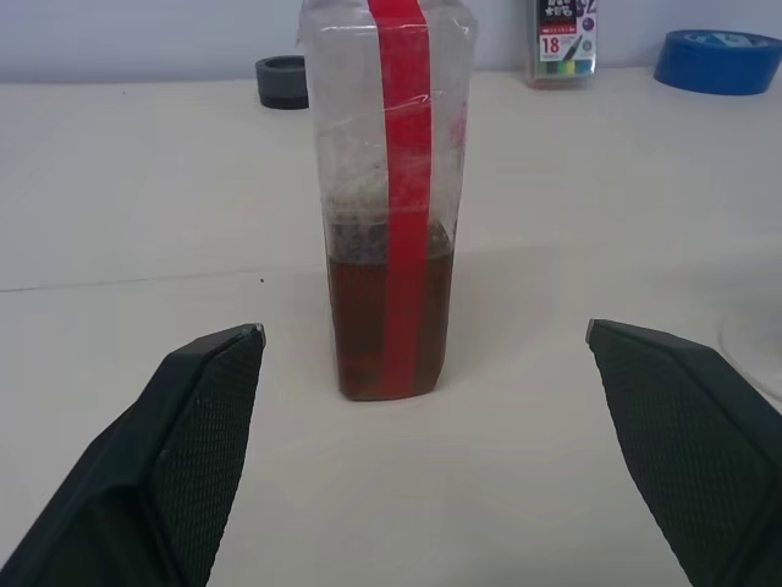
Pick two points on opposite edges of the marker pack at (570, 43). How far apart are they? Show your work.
Physical span ~ 7.2 cm
Edges: (528, 43), (596, 43)
Span in the image = 596 - 528 = 68 px
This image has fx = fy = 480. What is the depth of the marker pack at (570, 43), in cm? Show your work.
Distance = focal length * physical span / span in the image = 480 * 7.2 / 68 = 50.8 cm
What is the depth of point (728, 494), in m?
0.063
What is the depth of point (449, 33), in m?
0.126
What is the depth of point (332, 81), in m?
0.129
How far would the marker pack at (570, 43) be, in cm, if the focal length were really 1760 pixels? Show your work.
Distance = focal length * physical span / span in the image = 1760 * 7.2 / 68 = 186.4 cm
